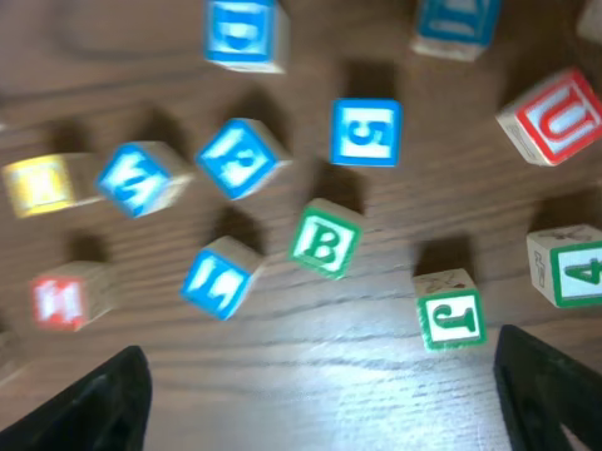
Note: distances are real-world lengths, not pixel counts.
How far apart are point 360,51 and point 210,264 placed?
13.7 centimetres

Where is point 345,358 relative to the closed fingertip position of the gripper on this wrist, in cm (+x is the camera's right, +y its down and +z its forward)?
(2.5, 4.6, 15.1)

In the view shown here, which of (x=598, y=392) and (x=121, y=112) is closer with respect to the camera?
(x=598, y=392)

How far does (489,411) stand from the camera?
0.235 m

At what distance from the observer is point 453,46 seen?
0.591 ft

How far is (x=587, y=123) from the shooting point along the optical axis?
0.559 feet

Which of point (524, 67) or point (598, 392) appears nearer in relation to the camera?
point (598, 392)

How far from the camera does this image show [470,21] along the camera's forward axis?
0.170 meters

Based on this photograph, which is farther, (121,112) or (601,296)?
(121,112)

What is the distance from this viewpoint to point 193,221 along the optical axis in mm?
247

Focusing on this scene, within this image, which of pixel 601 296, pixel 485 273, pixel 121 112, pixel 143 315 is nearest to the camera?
pixel 601 296

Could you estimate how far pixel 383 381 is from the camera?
244mm

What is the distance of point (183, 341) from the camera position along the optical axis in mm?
264

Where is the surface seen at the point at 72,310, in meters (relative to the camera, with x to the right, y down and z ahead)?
(-0.133, 0.049, 0.239)

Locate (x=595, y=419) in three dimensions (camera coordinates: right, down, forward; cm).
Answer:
(4.6, 3.0, 6.2)

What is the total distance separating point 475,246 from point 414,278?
0.037m

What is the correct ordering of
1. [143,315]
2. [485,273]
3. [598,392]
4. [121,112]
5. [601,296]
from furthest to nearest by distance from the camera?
1. [143,315]
2. [121,112]
3. [485,273]
4. [601,296]
5. [598,392]

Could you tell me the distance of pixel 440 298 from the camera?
0.197 metres

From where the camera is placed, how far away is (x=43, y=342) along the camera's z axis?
28.6 cm

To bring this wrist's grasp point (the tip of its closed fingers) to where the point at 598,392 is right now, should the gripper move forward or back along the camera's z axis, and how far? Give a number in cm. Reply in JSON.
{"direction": "back", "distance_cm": 3.2}

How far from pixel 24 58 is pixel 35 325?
0.175m

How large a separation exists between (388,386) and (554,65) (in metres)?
0.196

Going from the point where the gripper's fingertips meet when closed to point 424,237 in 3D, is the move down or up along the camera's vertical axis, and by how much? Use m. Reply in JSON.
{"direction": "up", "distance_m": 0.028}

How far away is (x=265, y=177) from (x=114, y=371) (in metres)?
0.135

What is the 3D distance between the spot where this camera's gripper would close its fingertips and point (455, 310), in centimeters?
12.7

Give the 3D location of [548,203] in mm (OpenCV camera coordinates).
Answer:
(129, -11, 207)

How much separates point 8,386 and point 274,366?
0.205m
